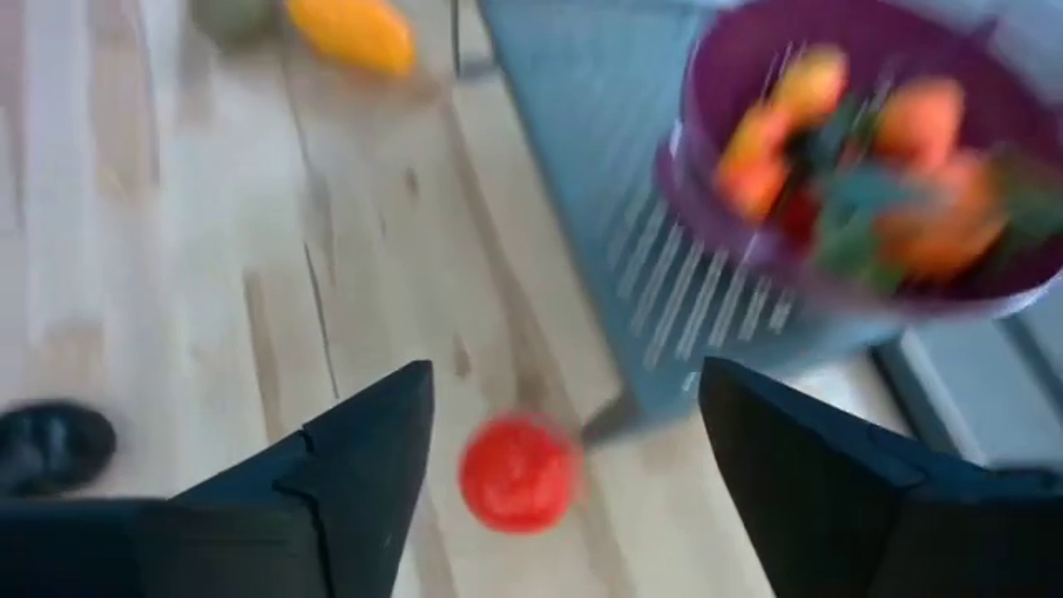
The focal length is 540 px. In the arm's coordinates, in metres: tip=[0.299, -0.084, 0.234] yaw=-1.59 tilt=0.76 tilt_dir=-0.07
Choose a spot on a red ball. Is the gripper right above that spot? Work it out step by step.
Red ball: pixel (522, 457)
Going straight down, the gripper lands at: (533, 467)
Offset right in the picture ≈ -0.005 m
Offset up in the picture ≈ 0.005 m
Picture right, in the arm's axes = (cos(yaw), sin(yaw)) = (cos(-1.59), sin(-1.59)) = (-0.019, -1.000)
Picture up, in the arm's axes = (-sin(yaw), cos(yaw)) = (1.000, -0.019)
Move = offset right * picture right + offset up * picture up = -0.005 * (-0.019, -1.000) + 0.005 * (1.000, -0.019) = (0.005, 0.005) m
Goal = tip + move = (0.299, -0.084) + (0.005, 0.005) = (0.304, -0.079) m
Distance to move = sqrt(0.005^2 + 0.005^2) = 0.007 m
Lined up (within 0.02 m)? 0.007 < 0.02, so yes
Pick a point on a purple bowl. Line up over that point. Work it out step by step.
Purple bowl: pixel (909, 47)
Going straight down, the gripper lands at: (533, 467)
Offset right in the picture ≈ 0.157 m
Offset up in the picture ≈ 0.166 m
Picture right, in the arm's axes = (cos(yaw), sin(yaw)) = (cos(-1.59), sin(-1.59)) = (-0.019, -1.000)
Picture up, in the arm's axes = (-sin(yaw), cos(yaw)) = (1.000, -0.019)
Move = offset right * picture right + offset up * picture up = 0.157 * (-0.019, -1.000) + 0.166 * (1.000, -0.019) = (0.163, -0.160) m
Goal = tip + move = (0.299, -0.084) + (0.163, -0.160) = (0.462, -0.244) m
Distance to move = sqrt(0.163^2 + (-0.160)^2) = 0.228 m
Already lined up (within 0.02 m)? 0.228 >= 0.02, so no
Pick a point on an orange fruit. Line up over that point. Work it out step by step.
Orange fruit: pixel (356, 30)
Going straight down, the gripper lands at: (533, 467)
Offset right in the picture ≈ -0.131 m
Offset up in the picture ≈ 0.313 m
Picture right, in the arm's axes = (cos(yaw), sin(yaw)) = (cos(-1.59), sin(-1.59)) = (-0.019, -1.000)
Picture up, in the arm's axes = (-sin(yaw), cos(yaw)) = (1.000, -0.019)
Move = offset right * picture right + offset up * picture up = -0.131 * (-0.019, -1.000) + 0.313 * (1.000, -0.019) = (0.315, 0.125) m
Goal = tip + move = (0.299, -0.084) + (0.315, 0.125) = (0.614, 0.041) m
Distance to move = sqrt(0.315^2 + 0.125^2) = 0.339 m
Already lined up (within 0.02 m)? 0.339 >= 0.02, so no
